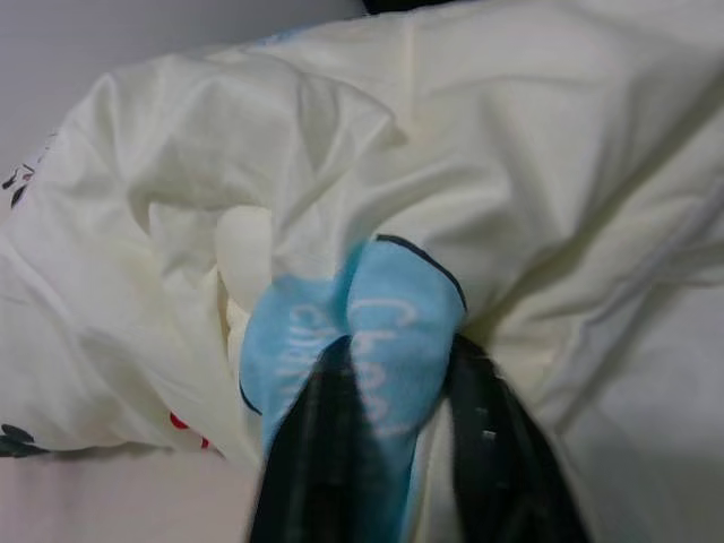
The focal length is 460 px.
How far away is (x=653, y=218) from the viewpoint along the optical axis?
0.107 metres

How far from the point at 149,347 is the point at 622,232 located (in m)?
0.148

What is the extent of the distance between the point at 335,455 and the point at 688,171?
10.0 centimetres

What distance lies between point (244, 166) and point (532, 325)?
0.091 m

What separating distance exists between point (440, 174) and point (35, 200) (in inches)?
6.46

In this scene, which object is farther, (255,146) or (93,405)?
(93,405)

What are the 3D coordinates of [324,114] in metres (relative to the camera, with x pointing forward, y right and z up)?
(0.125, -0.011, 0.042)

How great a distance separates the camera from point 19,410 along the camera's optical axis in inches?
8.37

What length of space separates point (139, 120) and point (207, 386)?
0.090 m

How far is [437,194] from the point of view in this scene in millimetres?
102

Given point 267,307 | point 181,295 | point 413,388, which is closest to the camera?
point 413,388

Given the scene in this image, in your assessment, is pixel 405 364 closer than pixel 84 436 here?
Yes

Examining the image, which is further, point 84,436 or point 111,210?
point 84,436

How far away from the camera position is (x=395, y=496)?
0.082 m

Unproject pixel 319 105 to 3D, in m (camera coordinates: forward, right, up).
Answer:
(0.125, -0.013, 0.045)

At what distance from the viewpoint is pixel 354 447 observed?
0.256 ft

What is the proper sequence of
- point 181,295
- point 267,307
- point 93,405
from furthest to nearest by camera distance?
1. point 93,405
2. point 181,295
3. point 267,307

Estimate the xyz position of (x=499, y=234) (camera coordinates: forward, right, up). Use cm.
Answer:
(9.8, 2.9, 0.8)

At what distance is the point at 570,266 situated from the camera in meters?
0.110

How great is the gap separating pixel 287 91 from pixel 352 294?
6.3cm

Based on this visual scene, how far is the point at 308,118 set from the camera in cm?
12.3

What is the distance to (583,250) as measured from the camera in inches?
4.29

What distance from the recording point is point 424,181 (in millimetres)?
102
